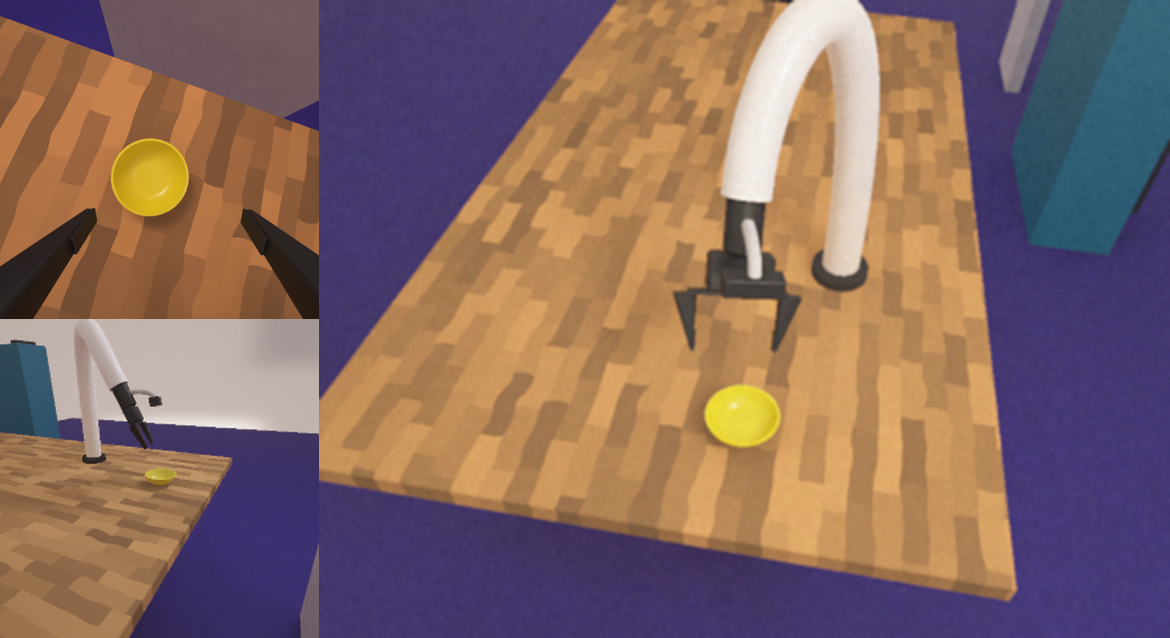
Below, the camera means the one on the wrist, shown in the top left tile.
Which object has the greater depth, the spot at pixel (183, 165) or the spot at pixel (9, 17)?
The spot at pixel (9, 17).
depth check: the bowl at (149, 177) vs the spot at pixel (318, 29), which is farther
The spot at pixel (318, 29).
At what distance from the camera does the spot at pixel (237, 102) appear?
24.7 centimetres.
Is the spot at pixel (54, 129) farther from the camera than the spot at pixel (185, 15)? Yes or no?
No.
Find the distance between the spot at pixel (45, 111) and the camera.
22.7 centimetres.
